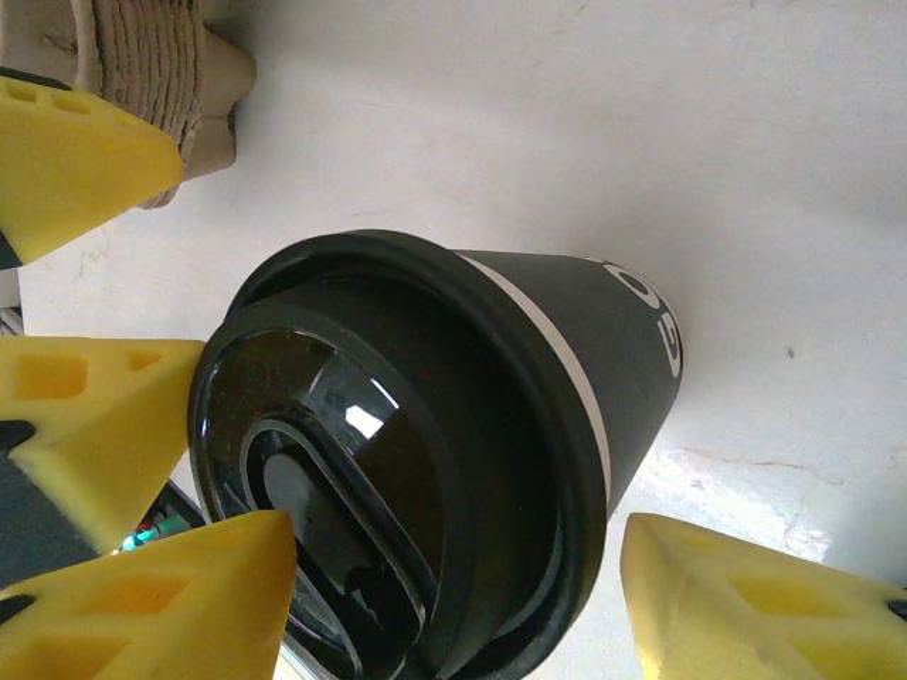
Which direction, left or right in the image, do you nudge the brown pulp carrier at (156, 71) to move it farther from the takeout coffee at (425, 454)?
left
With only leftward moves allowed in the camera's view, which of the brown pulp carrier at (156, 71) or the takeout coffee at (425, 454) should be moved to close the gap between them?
the takeout coffee
